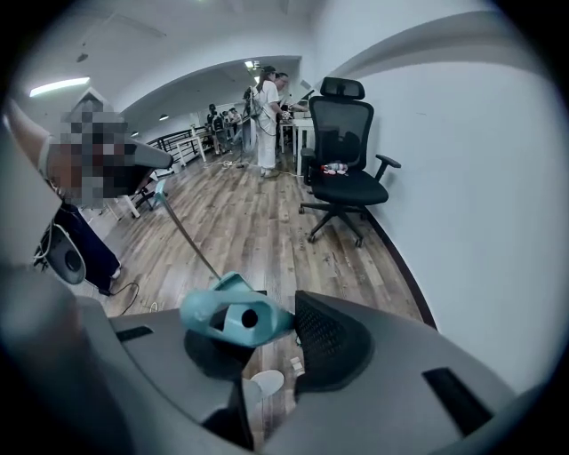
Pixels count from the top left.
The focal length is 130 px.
**From where this photo was taken, how far away is the black office chair at [347, 173], in feet?**
3.2 feet

**Please tell me the depth of point [174, 143] as seen from the camera. [feet]**
8.7 feet

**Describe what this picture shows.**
A wide fisheye view from a grey gripper with a teal part at its jaws looks across a white-walled room with wood-look flooring, a wheeled chair with a headrest on the right, and several people near tables in the background.

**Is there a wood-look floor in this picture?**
Yes, there is.

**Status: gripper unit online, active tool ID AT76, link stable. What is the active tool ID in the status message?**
AT76

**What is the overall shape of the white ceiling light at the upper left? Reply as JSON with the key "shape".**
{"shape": "long thin bar"}

